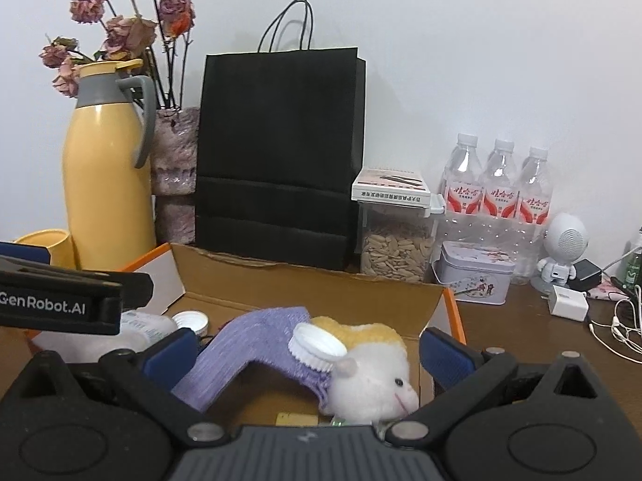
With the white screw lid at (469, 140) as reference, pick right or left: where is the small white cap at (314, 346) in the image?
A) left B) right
A
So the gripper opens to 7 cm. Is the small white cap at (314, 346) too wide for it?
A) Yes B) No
B
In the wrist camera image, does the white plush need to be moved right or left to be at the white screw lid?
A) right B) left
A
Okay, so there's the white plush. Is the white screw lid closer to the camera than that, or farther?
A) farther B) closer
A
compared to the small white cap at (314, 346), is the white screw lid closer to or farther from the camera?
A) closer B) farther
B
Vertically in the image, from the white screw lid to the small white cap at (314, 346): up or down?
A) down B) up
A
